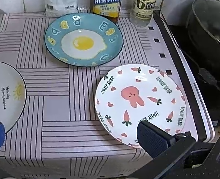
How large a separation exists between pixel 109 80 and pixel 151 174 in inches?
15.14

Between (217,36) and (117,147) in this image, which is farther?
(217,36)

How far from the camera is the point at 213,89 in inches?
22.16

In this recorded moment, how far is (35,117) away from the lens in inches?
15.74

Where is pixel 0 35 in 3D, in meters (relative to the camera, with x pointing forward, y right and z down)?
(0.506, -0.299, -0.149)

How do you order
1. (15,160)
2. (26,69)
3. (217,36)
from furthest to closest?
(217,36), (26,69), (15,160)

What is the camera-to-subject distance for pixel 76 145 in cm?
38.7

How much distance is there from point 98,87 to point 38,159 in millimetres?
184

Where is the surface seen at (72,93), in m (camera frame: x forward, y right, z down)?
(0.441, -0.079, 0.008)

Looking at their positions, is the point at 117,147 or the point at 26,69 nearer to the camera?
the point at 117,147

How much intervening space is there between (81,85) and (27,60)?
5.78 inches

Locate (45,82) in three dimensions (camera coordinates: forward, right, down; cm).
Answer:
(43.9, -13.9, -1.4)

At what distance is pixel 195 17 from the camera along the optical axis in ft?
1.692

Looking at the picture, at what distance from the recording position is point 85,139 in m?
0.396

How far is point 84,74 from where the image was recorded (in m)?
0.465

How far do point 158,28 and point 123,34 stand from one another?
122 millimetres

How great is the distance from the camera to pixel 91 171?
17.41 inches

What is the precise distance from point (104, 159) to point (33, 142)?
0.141 metres

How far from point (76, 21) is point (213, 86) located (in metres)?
0.438

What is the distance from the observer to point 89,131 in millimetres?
406

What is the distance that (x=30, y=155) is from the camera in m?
0.360

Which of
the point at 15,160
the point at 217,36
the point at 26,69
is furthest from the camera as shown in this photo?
the point at 217,36

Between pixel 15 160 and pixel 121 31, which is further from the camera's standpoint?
pixel 121 31
